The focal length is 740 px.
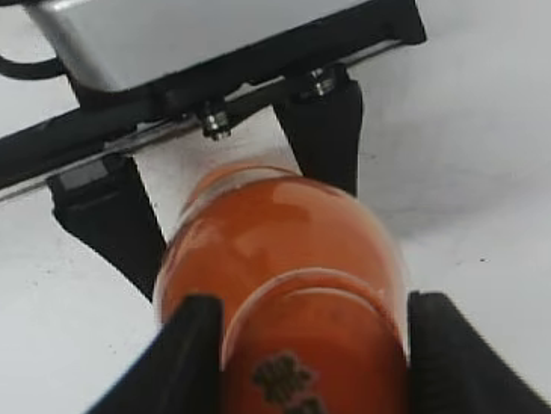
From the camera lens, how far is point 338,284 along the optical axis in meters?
0.12

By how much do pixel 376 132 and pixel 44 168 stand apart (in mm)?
171

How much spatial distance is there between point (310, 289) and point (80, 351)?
253 millimetres

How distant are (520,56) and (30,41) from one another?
22.3cm

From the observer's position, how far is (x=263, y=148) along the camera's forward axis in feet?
1.12

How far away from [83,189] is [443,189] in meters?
0.18

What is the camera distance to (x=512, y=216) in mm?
352

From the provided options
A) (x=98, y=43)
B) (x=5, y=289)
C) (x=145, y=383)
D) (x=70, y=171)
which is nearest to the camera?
(x=145, y=383)

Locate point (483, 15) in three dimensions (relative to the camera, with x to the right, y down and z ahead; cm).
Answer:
(9.8, -9.0, 34.4)

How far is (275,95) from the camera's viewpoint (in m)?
0.23

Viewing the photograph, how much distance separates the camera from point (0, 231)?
33.7cm

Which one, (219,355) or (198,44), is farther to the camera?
(198,44)

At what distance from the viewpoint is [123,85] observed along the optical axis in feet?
0.50

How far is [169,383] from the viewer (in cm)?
9.1

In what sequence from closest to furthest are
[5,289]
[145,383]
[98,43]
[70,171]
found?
[145,383] < [98,43] < [70,171] < [5,289]

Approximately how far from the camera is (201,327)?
106mm

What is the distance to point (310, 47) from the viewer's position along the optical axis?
22.5cm

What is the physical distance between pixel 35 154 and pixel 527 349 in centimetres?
25.2

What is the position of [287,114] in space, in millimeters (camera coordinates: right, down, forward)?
(4, -30, 235)

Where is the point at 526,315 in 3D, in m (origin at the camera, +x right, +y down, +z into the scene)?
(0.122, 0.053, 0.355)

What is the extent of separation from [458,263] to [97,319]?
6.68 inches

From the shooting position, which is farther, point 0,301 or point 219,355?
point 0,301

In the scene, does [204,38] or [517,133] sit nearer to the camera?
[204,38]
